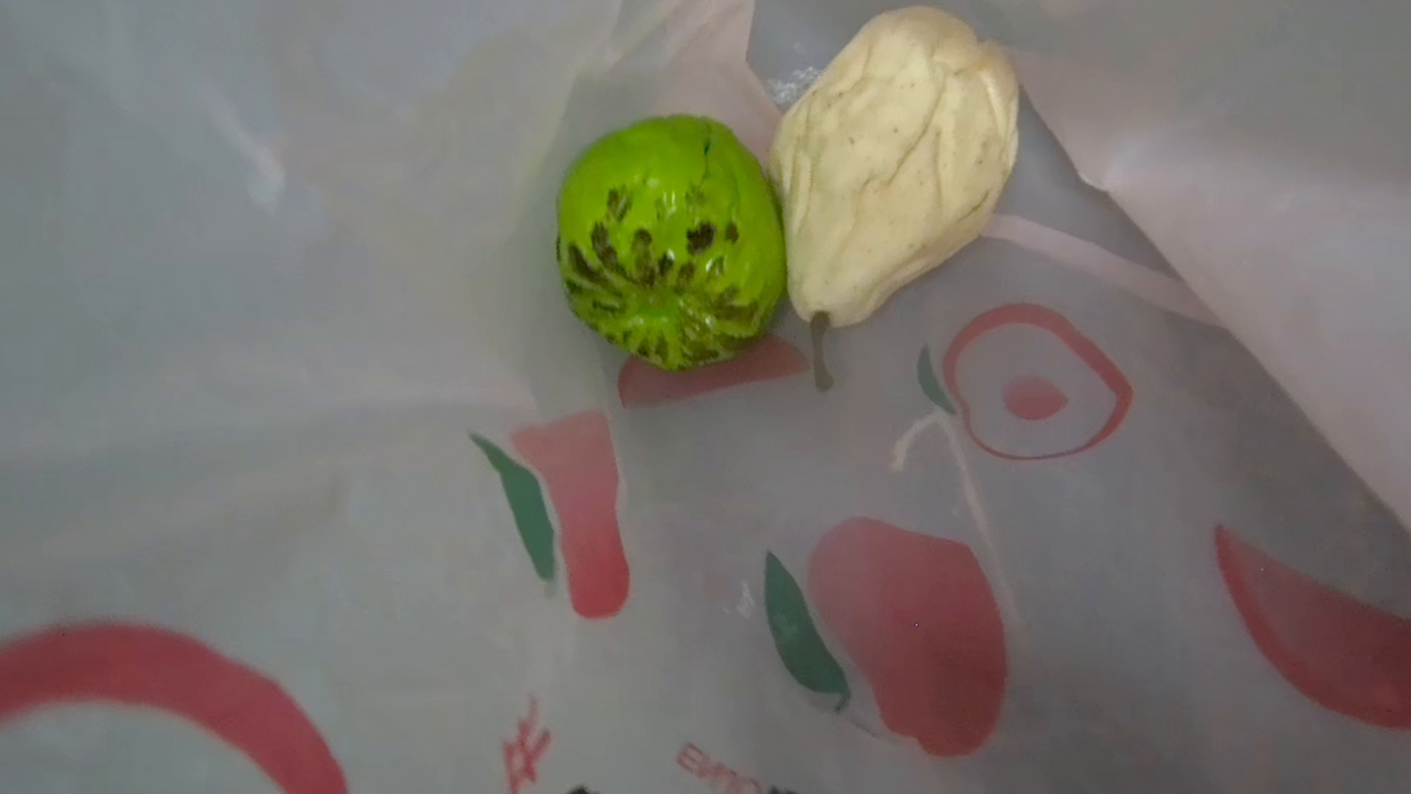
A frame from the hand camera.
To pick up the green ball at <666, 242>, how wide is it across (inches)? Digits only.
2.7
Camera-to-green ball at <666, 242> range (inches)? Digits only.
7.6
